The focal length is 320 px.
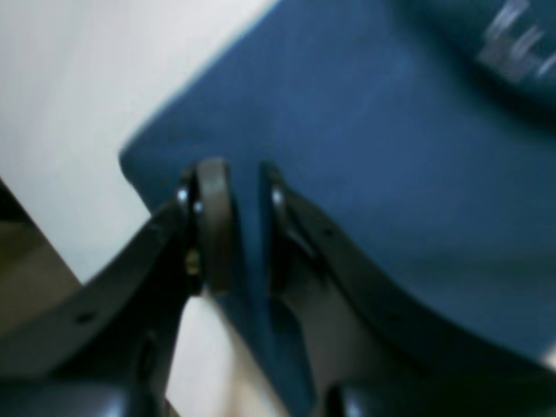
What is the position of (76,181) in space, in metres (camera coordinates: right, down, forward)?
(-0.133, -0.018, 0.195)

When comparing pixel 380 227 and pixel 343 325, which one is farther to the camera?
pixel 380 227

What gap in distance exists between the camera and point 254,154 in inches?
6.80

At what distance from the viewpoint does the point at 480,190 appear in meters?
0.161

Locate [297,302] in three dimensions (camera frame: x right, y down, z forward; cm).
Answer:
(0.5, 2.7, 9.4)

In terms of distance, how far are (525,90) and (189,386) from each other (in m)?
0.229

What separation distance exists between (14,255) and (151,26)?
1.297 metres

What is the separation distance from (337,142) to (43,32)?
22.5cm

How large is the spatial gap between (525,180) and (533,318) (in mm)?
63

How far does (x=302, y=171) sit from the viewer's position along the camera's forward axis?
0.172m

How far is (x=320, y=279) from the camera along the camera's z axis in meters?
0.078

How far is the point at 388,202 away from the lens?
163 mm

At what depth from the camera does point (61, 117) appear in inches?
7.86

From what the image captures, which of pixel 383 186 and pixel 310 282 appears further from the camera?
pixel 383 186

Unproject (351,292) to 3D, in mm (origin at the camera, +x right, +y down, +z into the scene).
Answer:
(14, 17, 65)

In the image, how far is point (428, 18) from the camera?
0.579ft

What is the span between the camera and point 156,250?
0.248 feet

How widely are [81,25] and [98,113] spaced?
0.070m

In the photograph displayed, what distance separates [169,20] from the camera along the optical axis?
199mm

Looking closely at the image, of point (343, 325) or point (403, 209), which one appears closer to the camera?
point (343, 325)

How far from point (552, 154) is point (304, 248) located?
0.491ft
